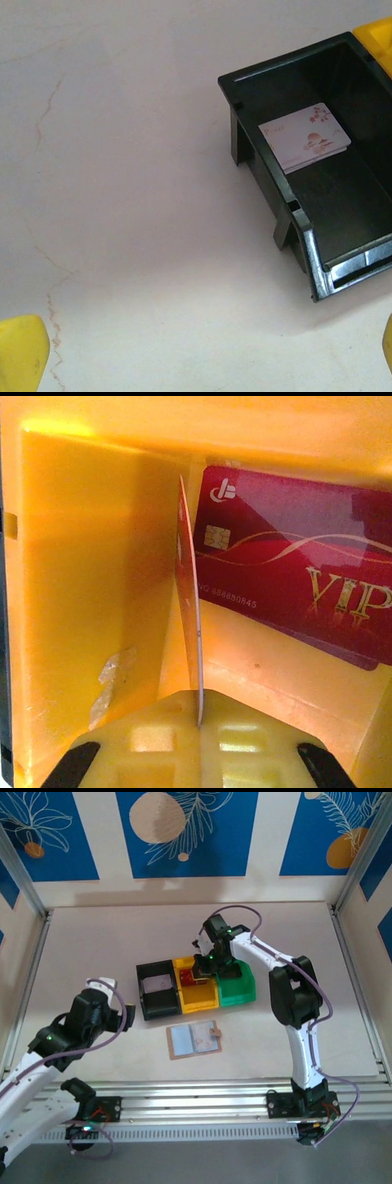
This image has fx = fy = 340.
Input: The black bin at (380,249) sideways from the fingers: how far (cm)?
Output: I'd say 11.8 centimetres right.
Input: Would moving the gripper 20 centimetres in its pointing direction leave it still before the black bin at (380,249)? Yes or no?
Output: No
